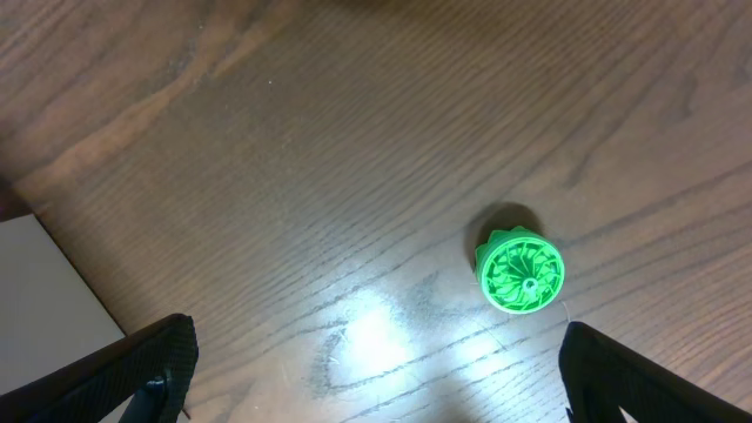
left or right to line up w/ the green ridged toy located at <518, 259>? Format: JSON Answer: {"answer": "right"}
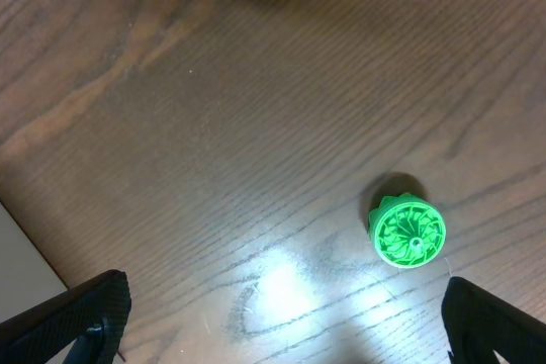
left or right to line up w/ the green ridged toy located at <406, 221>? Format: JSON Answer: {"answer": "right"}
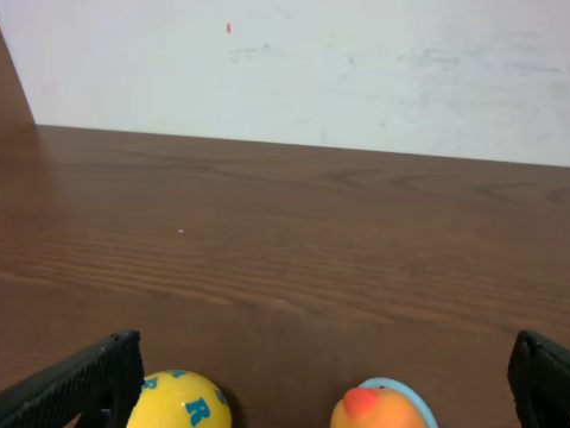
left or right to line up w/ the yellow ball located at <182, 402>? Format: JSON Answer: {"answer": "left"}
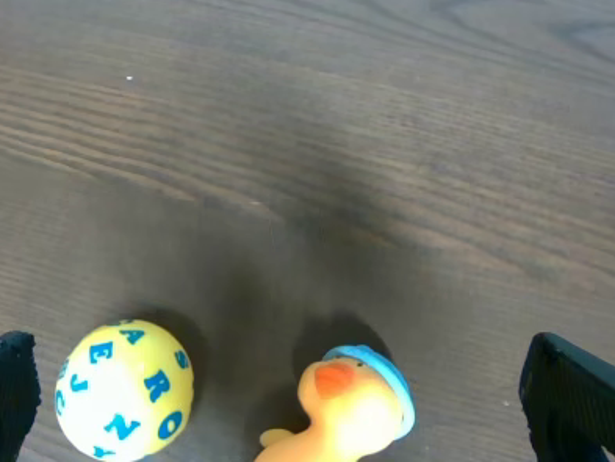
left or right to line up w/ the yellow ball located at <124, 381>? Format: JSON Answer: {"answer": "left"}
